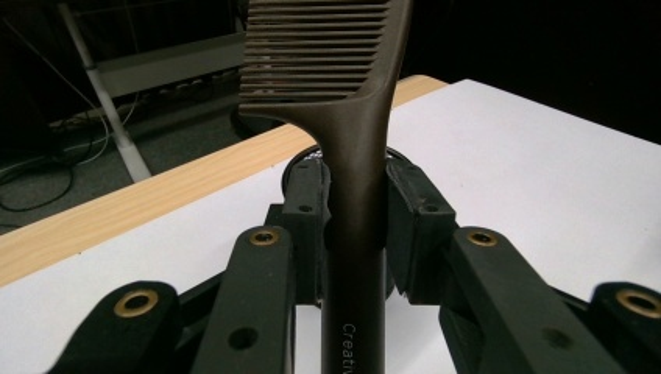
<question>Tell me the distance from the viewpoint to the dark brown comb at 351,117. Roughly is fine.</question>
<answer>10 cm</answer>
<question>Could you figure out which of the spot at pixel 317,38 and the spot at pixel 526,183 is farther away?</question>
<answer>the spot at pixel 526,183</answer>
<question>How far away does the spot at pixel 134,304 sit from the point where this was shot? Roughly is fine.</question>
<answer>6 cm</answer>
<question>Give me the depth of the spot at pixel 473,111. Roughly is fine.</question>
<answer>50 cm</answer>
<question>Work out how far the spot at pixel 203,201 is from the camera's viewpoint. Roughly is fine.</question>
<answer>34 cm</answer>
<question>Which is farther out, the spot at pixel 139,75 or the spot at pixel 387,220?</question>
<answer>the spot at pixel 139,75</answer>
